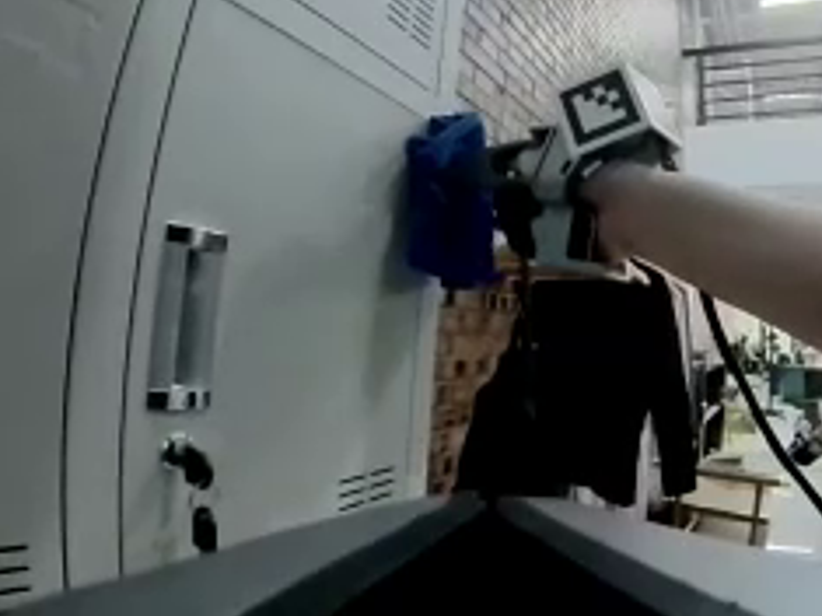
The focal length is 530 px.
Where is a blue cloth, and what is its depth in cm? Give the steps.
Pixel: (452, 180)
Edges: (451, 117), (451, 288)
Size in pixels = 288 - 117 = 171 px
Real size: about 15.3 cm
Distance = focal length * real size / size in pixels = 530 * 15.3 / 171 = 47.4 cm
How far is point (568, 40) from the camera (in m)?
2.13
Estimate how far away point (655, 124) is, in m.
0.37
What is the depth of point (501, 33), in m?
1.61
